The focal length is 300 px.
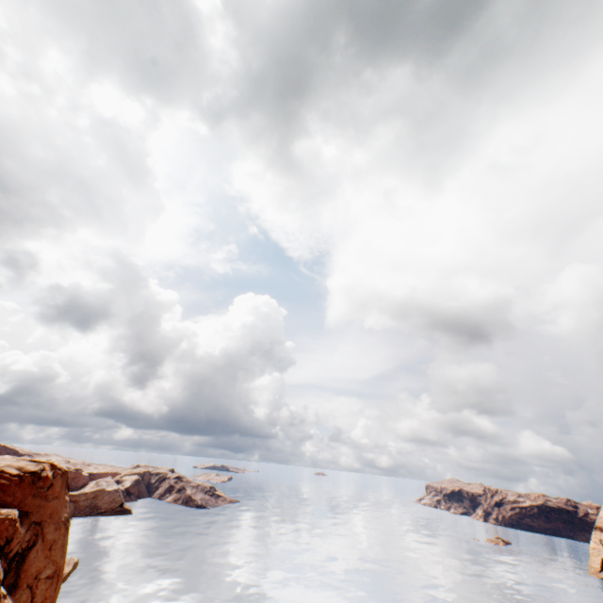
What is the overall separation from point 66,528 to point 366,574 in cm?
6234

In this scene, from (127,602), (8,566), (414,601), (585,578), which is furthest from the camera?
(585,578)

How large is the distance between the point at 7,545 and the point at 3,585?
3.27m

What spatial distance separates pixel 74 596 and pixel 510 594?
8404cm

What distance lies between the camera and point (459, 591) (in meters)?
64.1

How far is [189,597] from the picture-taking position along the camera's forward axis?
5075cm

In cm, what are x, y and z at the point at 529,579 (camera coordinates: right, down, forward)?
(5651, 6914, 7488)

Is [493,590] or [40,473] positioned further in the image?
[493,590]

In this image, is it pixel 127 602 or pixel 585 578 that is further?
pixel 585 578

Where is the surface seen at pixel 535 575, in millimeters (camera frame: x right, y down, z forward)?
(61154, 71490, 78750)

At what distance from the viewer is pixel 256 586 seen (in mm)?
57156

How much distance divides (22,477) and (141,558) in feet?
146

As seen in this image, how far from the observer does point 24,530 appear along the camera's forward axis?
1313 inches

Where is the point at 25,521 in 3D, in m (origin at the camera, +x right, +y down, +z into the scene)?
(-31.31, 24.99, 34.25)

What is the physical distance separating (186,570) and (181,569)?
1065 millimetres

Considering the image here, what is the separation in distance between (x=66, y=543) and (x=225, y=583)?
3206 centimetres

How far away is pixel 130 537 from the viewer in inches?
3034

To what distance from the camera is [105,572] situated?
5684cm

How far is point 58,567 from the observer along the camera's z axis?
37781 mm

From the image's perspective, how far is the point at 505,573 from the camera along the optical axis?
77938 mm

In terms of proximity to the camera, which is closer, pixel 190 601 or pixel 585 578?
pixel 190 601

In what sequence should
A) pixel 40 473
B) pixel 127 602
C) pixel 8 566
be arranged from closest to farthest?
1. pixel 8 566
2. pixel 40 473
3. pixel 127 602

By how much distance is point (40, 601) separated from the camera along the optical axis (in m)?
34.7
